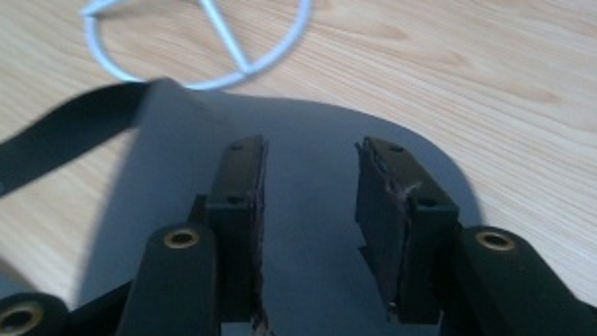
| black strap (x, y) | (20, 159) |
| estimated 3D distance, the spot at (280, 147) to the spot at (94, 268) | 102 mm |
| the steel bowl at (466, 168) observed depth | Steel bowl not visible |
